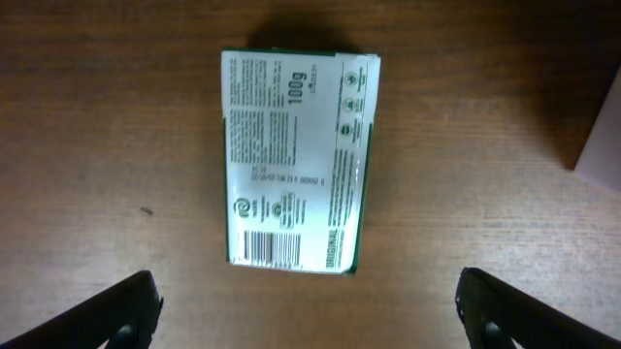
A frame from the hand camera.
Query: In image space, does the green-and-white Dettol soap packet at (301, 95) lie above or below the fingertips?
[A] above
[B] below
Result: A
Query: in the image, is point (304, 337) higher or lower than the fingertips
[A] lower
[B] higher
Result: A
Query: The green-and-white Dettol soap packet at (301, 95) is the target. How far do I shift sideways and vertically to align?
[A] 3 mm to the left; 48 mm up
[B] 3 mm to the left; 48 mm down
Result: A
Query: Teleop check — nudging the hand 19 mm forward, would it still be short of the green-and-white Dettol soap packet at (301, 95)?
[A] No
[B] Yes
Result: B
